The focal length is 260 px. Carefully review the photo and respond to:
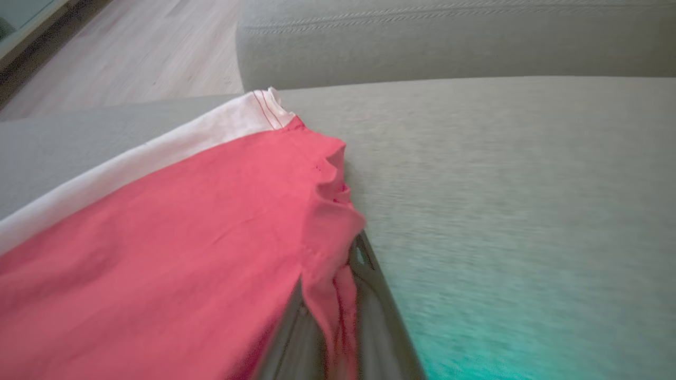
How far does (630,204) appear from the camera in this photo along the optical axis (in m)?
0.092

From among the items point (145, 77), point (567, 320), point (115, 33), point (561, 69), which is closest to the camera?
point (567, 320)

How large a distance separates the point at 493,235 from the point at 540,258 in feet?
0.051

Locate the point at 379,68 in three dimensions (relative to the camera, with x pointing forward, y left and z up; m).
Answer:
(0.299, -0.048, 0.165)

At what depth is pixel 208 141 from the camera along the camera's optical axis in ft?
0.554

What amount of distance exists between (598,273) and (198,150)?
0.662ft

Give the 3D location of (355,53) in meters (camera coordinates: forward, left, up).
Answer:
(0.297, -0.020, 0.182)

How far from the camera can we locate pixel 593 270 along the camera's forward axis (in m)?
0.080

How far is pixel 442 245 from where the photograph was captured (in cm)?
9.3

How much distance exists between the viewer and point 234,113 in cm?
17.3

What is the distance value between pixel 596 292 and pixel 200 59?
124.9 centimetres

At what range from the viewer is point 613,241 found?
8.5cm

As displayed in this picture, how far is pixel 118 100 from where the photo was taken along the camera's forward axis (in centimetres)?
99.0

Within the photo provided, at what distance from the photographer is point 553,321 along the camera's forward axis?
7.3 cm

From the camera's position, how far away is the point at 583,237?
0.282 ft

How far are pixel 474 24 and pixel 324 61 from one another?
0.164 m

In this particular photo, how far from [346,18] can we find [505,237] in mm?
297

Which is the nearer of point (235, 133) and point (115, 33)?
point (235, 133)

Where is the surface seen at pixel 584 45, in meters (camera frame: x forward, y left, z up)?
(0.236, -0.237, 0.160)

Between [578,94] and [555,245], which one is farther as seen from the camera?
[578,94]

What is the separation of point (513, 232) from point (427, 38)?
0.262 metres

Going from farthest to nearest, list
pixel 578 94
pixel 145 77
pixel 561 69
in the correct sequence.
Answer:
1. pixel 145 77
2. pixel 561 69
3. pixel 578 94

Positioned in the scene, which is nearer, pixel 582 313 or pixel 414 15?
pixel 582 313
